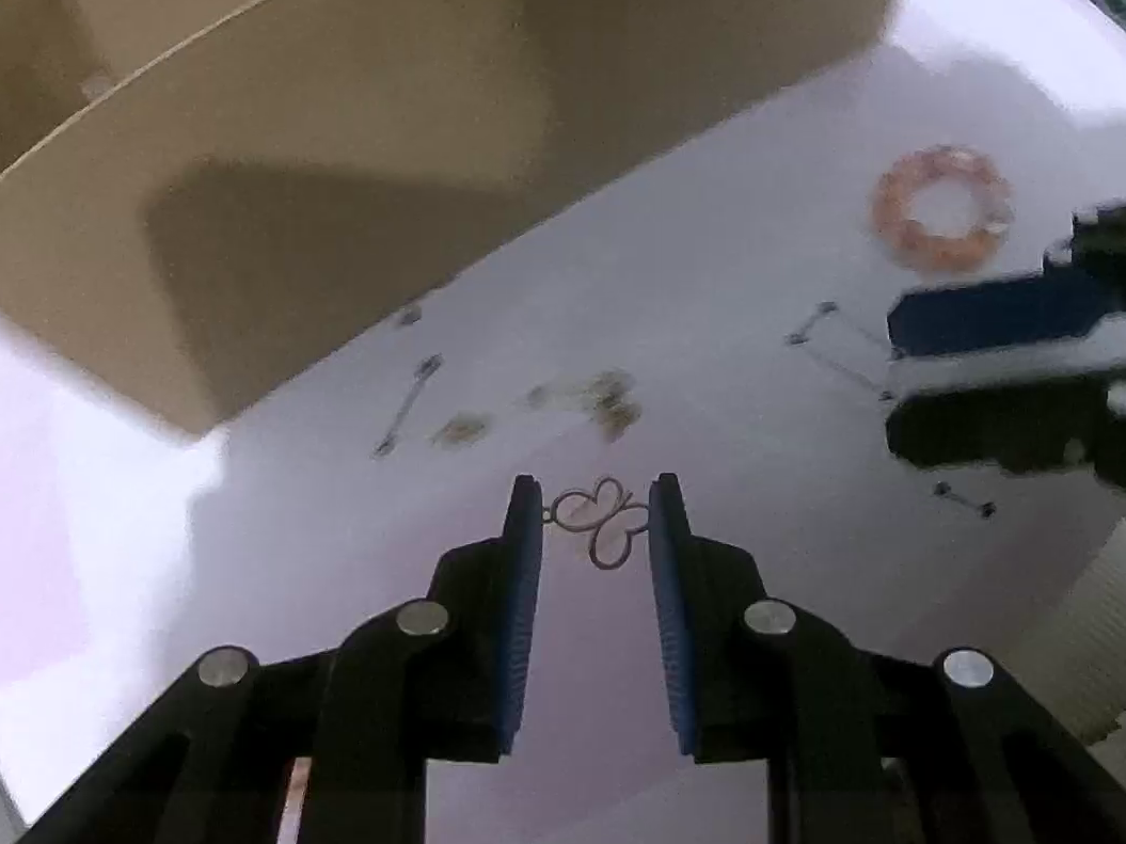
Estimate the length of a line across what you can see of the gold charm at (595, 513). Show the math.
True size ~ 2.2 cm
Endpoints: (568, 489), (632, 545)
Size in pixels = sqrt((632 - 568)**2 + (545 - 489)**2) = 85 px
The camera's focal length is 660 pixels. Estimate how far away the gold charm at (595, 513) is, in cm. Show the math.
Depth = focal length * true size / size in pixels = 660 * 2.2 / 85 = 17.1 cm
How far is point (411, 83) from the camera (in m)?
0.119
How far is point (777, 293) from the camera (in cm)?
18.5
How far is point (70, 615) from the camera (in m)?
0.146
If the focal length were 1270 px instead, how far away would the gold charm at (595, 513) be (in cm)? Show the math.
Depth = focal length * true size / size in pixels = 1270 * 2.2 / 85 = 32.9 cm
